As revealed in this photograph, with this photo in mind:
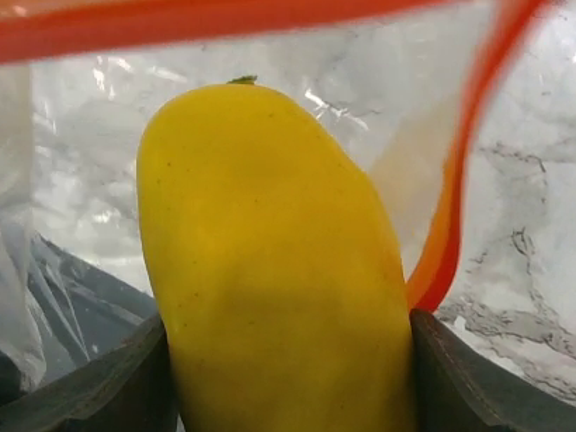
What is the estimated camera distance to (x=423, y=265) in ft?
0.89

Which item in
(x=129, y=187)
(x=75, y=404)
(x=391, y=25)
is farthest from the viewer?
(x=129, y=187)

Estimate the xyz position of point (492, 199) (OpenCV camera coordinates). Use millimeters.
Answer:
(95, -8, 251)

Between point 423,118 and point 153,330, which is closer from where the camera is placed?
point 153,330

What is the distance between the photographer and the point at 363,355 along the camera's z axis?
0.11 m

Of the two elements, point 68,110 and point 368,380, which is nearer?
point 368,380

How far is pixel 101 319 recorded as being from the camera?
1.174 ft

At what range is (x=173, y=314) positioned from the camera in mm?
115

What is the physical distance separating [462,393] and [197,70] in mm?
248

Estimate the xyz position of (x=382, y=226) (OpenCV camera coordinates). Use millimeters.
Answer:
(22, 2, 124)

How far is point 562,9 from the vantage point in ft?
0.74

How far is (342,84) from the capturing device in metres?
0.27

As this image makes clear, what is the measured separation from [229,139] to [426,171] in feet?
0.53

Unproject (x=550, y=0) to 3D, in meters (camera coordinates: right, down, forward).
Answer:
(0.109, -0.090, 0.226)

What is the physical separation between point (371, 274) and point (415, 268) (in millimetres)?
163

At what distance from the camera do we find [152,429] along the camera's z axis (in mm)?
100

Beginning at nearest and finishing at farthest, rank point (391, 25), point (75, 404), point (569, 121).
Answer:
point (75, 404) < point (569, 121) < point (391, 25)

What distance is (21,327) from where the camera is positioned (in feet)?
1.26

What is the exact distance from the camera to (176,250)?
0.11 metres

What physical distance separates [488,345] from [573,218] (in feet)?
0.24

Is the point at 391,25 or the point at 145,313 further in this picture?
the point at 145,313

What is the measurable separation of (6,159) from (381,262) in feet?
1.03

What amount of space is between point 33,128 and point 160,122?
257mm
